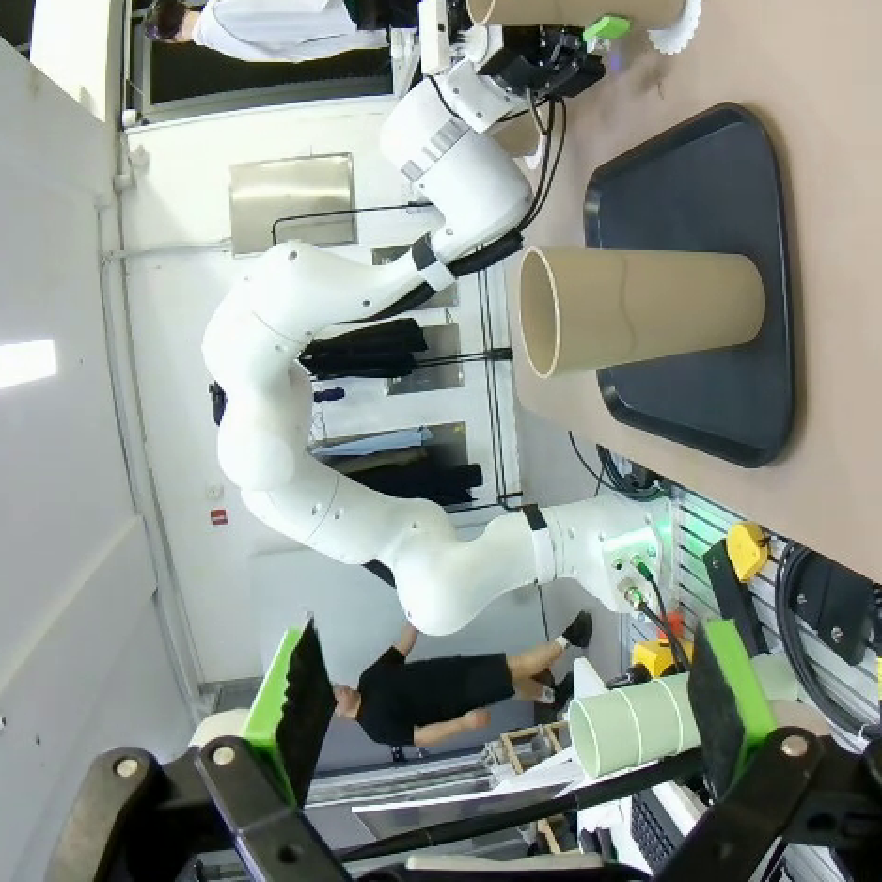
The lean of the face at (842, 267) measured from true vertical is 90°.
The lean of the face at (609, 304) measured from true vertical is 6°.
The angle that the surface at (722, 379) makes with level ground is 1°.
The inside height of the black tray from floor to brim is 0.012 meters.
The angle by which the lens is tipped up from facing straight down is 83°.
